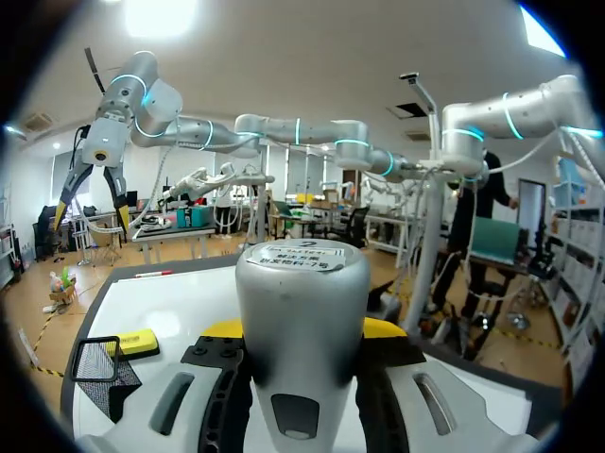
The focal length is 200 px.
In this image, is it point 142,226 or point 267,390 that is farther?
point 142,226

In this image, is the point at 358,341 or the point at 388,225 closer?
the point at 358,341

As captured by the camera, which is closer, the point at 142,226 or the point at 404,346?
the point at 404,346

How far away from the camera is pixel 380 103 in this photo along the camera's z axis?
2568 millimetres

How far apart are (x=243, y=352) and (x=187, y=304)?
44.6 centimetres

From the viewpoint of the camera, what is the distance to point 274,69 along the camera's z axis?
6.177ft

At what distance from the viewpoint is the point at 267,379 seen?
67 mm

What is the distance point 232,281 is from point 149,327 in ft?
0.977

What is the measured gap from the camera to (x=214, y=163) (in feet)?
15.130

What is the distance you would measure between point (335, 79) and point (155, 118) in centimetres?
266.5

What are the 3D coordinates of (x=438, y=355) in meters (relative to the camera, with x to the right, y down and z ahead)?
(0.241, 0.225, 0.260)

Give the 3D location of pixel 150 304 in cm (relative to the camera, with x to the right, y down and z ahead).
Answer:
(-39.1, 17.7, 36.3)

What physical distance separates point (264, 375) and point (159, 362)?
30.7 cm

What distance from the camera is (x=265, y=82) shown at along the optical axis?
87.20 inches

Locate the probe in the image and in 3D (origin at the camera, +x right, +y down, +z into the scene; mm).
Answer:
[300,302], at (-2, 21, 59)

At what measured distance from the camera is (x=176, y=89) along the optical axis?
75.02 inches

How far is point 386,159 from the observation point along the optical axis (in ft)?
2.478

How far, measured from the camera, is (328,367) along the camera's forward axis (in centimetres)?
6.4
